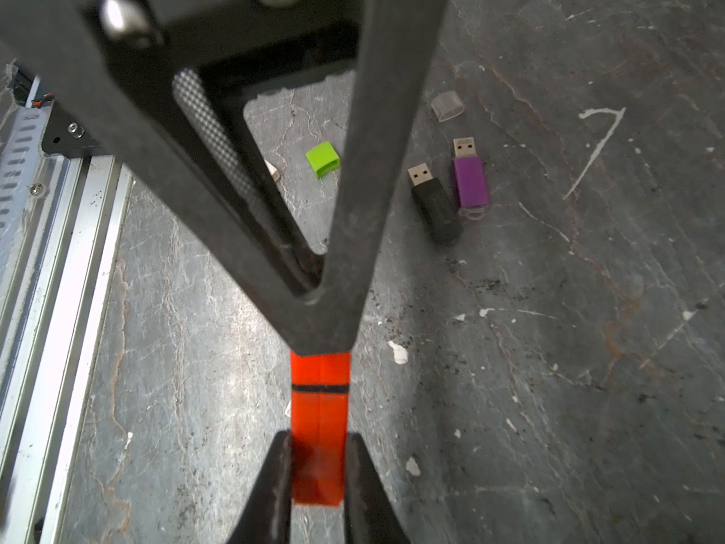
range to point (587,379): 0.172 m
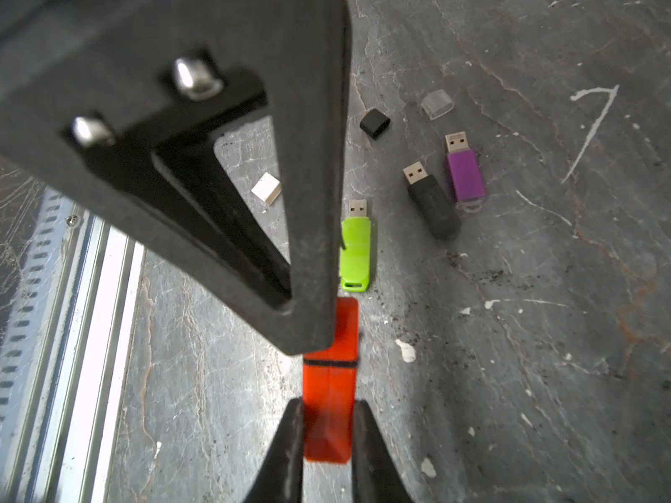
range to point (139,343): 0.201 m
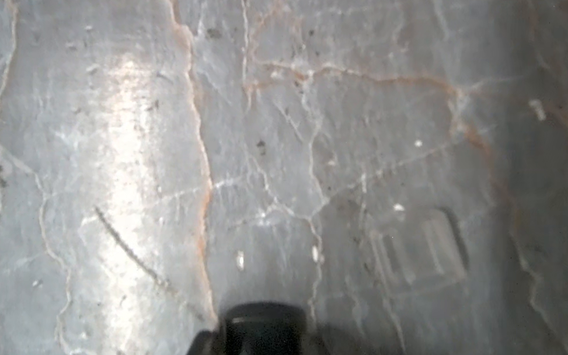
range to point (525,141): 0.091 m
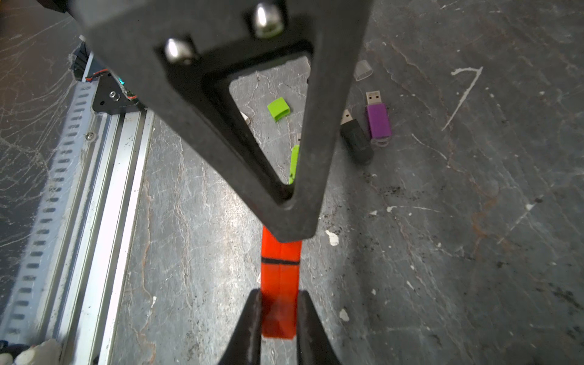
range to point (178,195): 0.206 m
